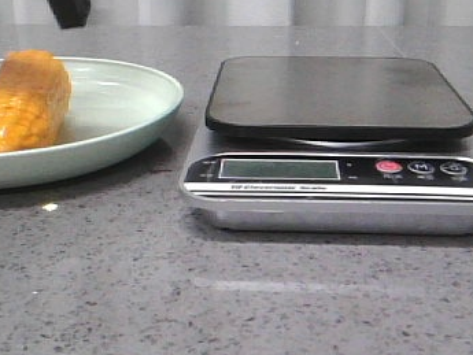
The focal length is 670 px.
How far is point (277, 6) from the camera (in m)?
0.752
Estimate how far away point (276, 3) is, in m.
0.751
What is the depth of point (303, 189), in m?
0.288
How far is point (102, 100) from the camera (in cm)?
46.7
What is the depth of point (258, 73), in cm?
78.0
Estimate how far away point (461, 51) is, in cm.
83.2
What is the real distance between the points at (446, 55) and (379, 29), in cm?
12.9
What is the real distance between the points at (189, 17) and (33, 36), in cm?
18.3
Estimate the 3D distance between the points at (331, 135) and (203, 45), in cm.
55.9
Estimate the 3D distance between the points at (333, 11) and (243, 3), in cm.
12.5
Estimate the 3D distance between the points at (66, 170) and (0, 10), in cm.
60.5
